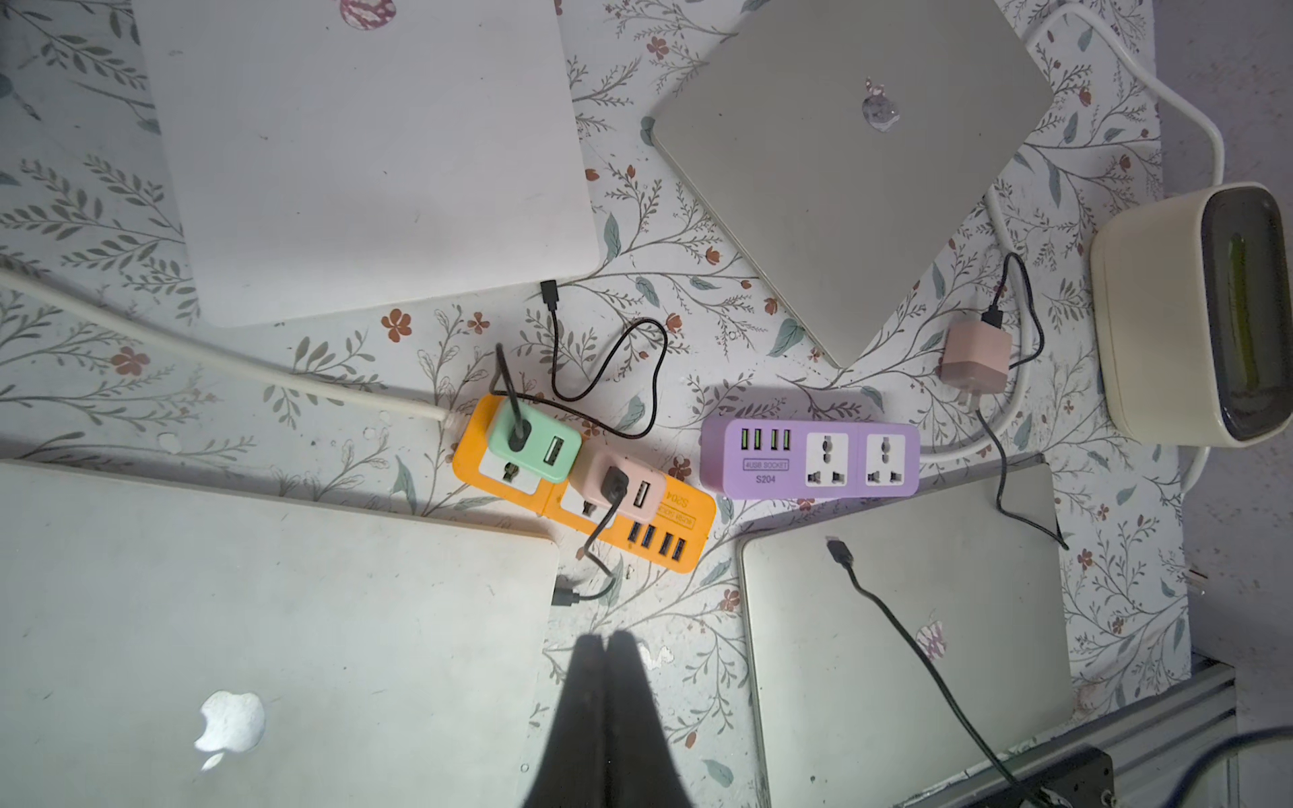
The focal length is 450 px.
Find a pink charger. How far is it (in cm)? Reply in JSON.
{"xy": [643, 480], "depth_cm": 21.8}
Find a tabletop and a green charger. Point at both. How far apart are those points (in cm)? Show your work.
Tabletop: at (699, 293), depth ≈ 30.2 cm
Green charger: at (536, 445), depth ≈ 20.7 cm
Difference in the image plane ≈ 12.6 cm
Depth difference = 30.2 − 20.7 = 9.5 cm
Straight-line distance = √(difference in the image plane² + depth difference²) = √(12.6² + 9.5²) = 15.8 cm
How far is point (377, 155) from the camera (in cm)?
24.0
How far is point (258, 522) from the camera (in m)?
0.231
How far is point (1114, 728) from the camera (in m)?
0.408
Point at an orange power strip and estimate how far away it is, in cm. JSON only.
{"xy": [465, 458], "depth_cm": 24.0}
